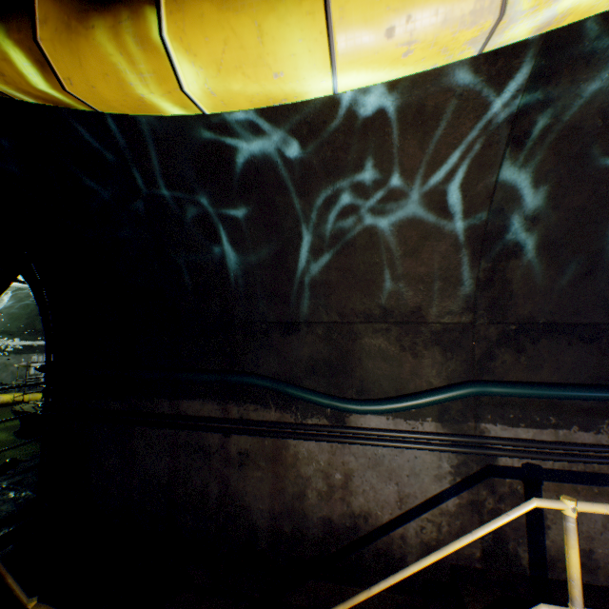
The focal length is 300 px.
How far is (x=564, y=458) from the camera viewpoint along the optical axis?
268 centimetres

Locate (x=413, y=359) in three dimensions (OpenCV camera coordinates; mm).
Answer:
(1099, 552, 3072)

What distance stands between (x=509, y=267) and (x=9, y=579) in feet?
15.1

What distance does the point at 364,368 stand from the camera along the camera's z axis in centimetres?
317

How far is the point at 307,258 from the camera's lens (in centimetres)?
307

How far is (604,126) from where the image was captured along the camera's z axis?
2.08 meters

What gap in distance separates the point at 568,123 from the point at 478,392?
220cm

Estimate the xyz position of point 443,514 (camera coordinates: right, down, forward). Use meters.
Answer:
(1.33, 2.01, 2.91)

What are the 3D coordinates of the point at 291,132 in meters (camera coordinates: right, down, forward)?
(-0.10, -1.33, 2.36)

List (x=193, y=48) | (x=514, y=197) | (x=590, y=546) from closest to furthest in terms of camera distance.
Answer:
1. (x=193, y=48)
2. (x=514, y=197)
3. (x=590, y=546)

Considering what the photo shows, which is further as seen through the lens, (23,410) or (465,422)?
(23,410)

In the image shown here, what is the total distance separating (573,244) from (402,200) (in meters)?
1.49

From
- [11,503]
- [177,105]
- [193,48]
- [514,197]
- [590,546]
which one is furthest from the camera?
[11,503]

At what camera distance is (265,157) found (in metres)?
2.54

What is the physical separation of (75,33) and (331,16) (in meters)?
0.84

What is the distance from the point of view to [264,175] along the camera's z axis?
2.66 meters

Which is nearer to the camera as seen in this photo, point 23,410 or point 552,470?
point 552,470

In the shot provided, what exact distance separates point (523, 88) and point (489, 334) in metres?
1.97

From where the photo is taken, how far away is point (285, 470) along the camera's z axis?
325cm

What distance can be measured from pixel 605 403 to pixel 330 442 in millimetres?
2518

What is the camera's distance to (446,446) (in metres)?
2.88

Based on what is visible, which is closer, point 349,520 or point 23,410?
point 349,520

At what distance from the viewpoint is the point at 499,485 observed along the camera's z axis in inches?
112
